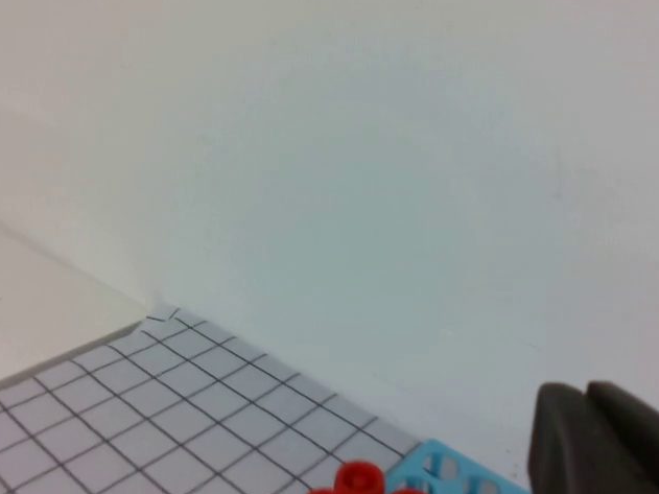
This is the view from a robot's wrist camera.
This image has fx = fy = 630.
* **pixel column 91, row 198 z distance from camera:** 72.2 centimeters
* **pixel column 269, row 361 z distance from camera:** 63.0 centimeters
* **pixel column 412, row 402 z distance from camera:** 51.8 centimeters
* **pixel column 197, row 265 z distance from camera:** 63.9 centimeters
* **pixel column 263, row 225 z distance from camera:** 55.9 centimeters
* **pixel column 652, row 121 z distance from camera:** 33.2 centimeters
